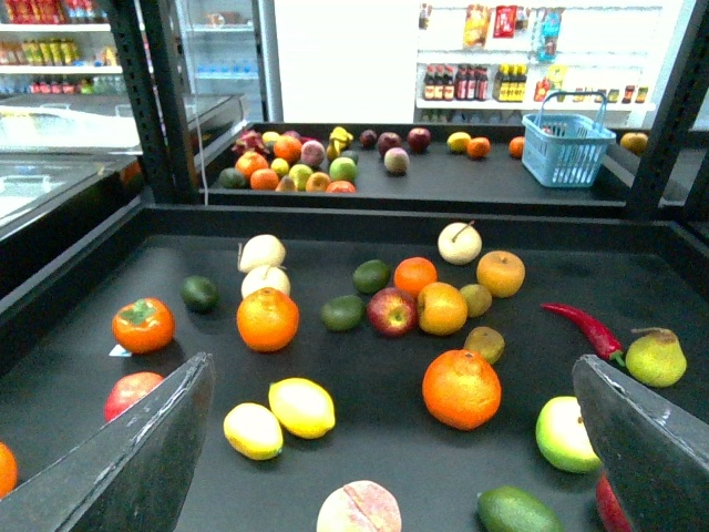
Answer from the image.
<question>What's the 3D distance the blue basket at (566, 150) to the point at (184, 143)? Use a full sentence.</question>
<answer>In the real scene, the blue basket at (566, 150) and the point at (184, 143) are separated by 108.1 centimeters, point to point.</answer>
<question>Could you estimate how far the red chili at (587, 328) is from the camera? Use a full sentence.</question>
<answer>The photo places the red chili at (587, 328) at a depth of 73.8 centimeters.</answer>
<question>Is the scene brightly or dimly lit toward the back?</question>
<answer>The back of the scene is brightly lit.</answer>
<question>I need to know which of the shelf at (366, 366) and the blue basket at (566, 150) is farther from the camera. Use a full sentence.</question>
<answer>As for the shelf at (366, 366) and the blue basket at (566, 150), the farther away is the blue basket.</answer>
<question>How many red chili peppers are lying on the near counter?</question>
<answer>There is one red chili pepper on the near counter.</answer>
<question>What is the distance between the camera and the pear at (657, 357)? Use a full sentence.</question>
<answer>The camera is separated from the pear at (657, 357) by 62.8 centimeters.</answer>
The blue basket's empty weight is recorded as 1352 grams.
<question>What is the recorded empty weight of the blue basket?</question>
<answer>The blue basket's recorded empty weight is 1352 grams.</answer>
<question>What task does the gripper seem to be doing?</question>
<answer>It seems to be getting ready to pick fruit or vegetables from a dark display counter.</answer>
